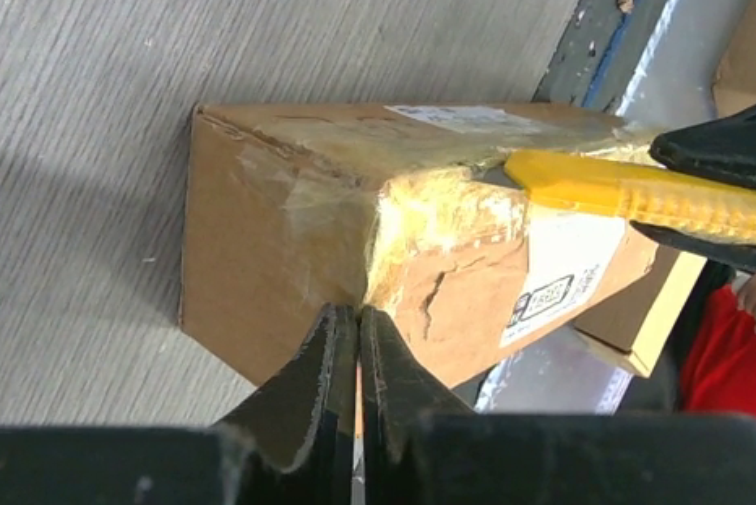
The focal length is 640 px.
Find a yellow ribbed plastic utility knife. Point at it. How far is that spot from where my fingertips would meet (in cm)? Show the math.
Where the fingertips would meet: pixel (355, 318), depth ≈ 14.9 cm
Yellow ribbed plastic utility knife: pixel (560, 181), depth ≈ 15.8 cm
Ahead = object depth - fingertip depth = 15.8 - 14.9 = 0.9 cm
Right of the fingertips ≈ 5.1 cm
Down from the fingertips ≈ -3.3 cm
Distance = √(ahead² + right² + down²) = √(0.9² + 5.1² + (-3.3)²) = 6.1 cm
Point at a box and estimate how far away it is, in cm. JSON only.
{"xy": [323, 203], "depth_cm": 14.2}
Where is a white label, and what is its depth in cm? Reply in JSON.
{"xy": [571, 246], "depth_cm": 21.5}
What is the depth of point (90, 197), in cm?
16.2
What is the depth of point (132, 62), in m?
0.16
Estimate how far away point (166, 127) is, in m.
0.17
